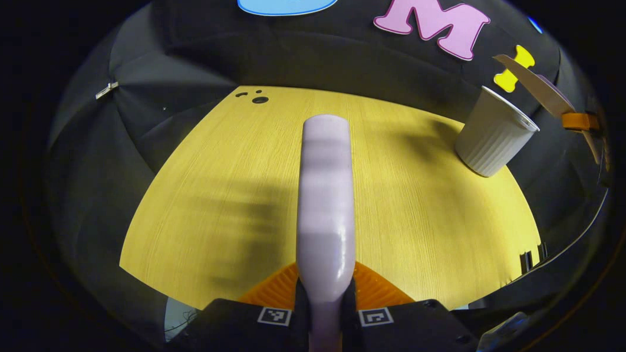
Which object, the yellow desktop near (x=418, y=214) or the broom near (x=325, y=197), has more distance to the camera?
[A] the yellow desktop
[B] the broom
A
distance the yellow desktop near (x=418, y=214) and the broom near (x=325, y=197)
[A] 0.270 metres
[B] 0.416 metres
A
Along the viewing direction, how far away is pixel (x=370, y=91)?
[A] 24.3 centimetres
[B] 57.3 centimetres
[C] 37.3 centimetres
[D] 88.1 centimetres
B
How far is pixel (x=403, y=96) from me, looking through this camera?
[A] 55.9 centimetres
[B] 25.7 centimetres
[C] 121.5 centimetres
A
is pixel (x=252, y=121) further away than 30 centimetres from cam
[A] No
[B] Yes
B
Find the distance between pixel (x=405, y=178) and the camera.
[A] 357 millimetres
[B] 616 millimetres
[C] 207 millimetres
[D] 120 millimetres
A
